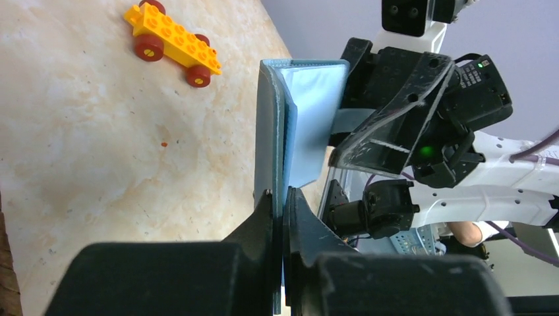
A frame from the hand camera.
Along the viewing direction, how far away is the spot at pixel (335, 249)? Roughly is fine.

Around 8 centimetres

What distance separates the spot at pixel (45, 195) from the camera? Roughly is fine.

Around 19 centimetres

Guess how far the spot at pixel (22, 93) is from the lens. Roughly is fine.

Around 20 centimetres

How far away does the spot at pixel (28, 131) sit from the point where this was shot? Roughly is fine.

Around 19 centimetres

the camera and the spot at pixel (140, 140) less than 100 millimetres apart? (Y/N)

N

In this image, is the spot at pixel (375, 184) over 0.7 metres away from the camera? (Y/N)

N

